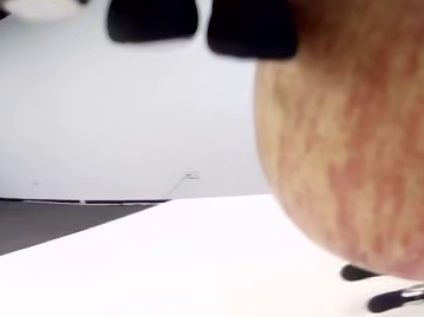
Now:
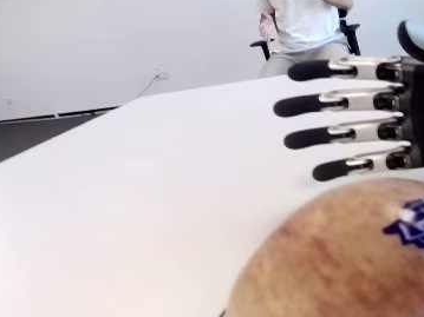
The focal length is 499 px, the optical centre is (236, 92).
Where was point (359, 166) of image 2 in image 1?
[415, 298]
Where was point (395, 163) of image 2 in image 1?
out of view
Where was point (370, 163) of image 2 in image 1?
out of view
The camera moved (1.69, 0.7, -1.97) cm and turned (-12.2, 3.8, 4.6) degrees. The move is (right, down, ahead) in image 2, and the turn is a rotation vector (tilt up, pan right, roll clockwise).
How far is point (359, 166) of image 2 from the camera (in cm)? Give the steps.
Match in image 1: (415, 298)
Lens distortion: too large to triangulate
Depth ≈ 27.1 cm
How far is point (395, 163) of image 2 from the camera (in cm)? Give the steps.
Match in image 1: out of view, so can't triangulate
Depth ≈ 27.0 cm
